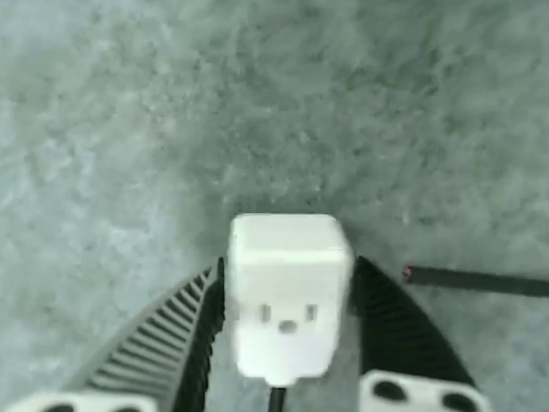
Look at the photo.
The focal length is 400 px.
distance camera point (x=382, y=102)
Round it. ~11 cm
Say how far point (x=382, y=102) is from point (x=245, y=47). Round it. ~4 cm
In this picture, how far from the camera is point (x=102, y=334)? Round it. ~13 cm
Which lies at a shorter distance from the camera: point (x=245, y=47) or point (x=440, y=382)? point (x=440, y=382)
